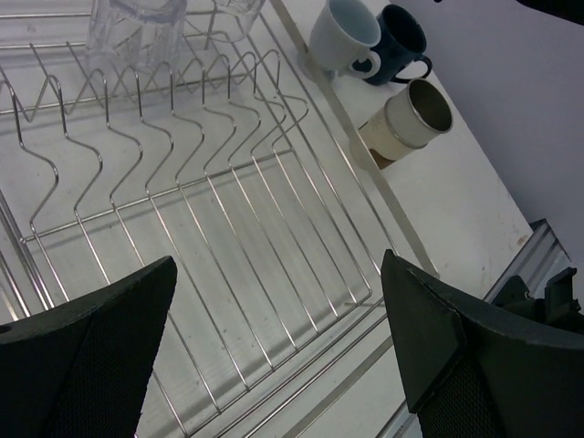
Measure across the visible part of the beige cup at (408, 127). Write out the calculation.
Physical span ≈ 7.4 cm
Edge pixels: (390, 99), (422, 148)
Span in the image = √((422 − 390)² + (148 − 99)²) = 59 px
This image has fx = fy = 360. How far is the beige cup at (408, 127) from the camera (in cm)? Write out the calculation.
Depth = focal length × physical span ÷ span in the image = 360 × 7.4 ÷ 59 = 45.2 cm
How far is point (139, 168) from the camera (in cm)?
35.0
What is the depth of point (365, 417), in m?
0.385
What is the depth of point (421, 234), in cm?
52.6
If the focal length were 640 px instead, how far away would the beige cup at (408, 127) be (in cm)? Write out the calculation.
Depth = focal length × physical span ÷ span in the image = 640 × 7.4 ÷ 59 = 80.3 cm
